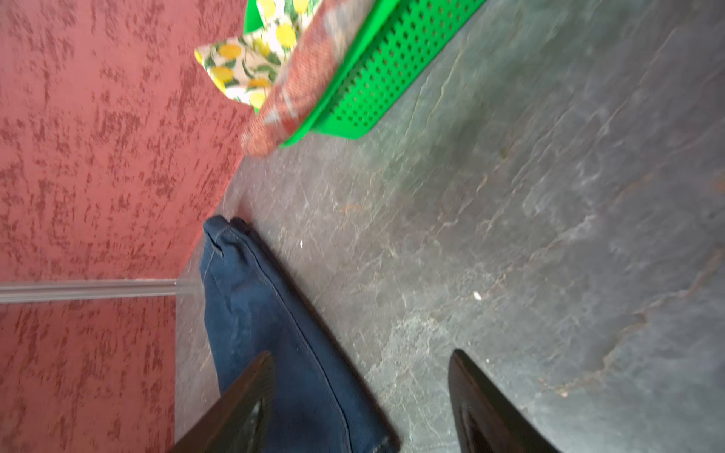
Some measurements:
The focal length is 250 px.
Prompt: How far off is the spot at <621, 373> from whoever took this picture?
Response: roughly 13.0 cm

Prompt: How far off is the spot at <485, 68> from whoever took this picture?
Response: roughly 20.0 cm

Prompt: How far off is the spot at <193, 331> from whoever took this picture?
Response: roughly 63.5 cm

